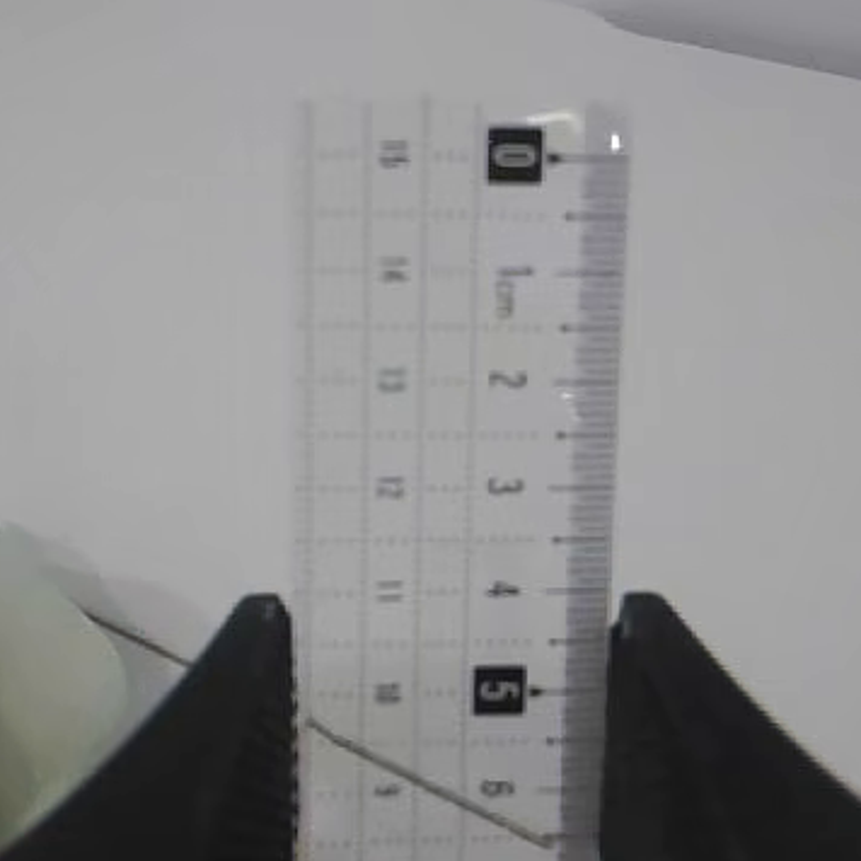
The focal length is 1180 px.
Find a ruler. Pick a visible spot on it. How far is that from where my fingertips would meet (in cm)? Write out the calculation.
Where the fingertips would meet: pixel (442, 628), depth ≈ 12.1 cm
Ruler: pixel (463, 230), depth ≈ 11.2 cm
Ahead = object depth - fingertip depth = 11.2 - 12.1 = -0.9 cm
Right of the fingertips ≈ 0.2 cm
Down from the fingertips ≈ -3.9 cm
Straight-line distance = √(ahead² + right² + down²) = √((-0.9)² + 0.2² + (-3.9)²) = 4.0 cm
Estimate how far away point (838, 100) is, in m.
0.716
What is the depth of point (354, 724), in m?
0.123
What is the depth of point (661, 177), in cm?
65.2
